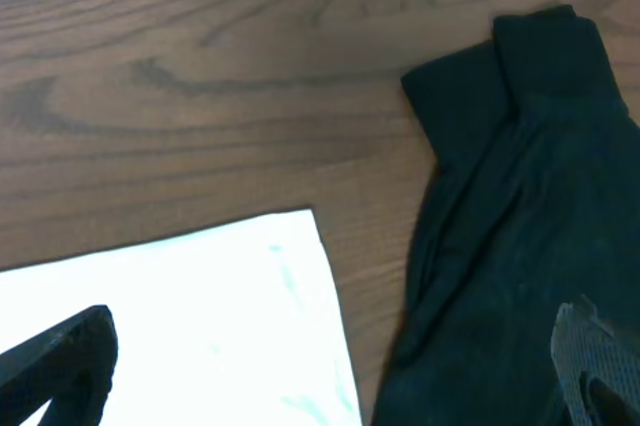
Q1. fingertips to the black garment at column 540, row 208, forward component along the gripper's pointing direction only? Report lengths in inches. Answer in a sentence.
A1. In the gripper's forward direction, the gap from the tips to the black garment at column 540, row 208 measures 7.1 in.

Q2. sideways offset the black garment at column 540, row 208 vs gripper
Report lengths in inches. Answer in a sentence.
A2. The lateral move that lines the hand up with the black garment at column 540, row 208 is 5.3 in right.

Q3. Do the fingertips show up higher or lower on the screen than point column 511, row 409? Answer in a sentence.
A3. The fingertips are higher in the image.

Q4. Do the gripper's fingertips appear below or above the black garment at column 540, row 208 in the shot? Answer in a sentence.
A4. In the shot, the gripper's fingertips are below the black garment at column 540, row 208.

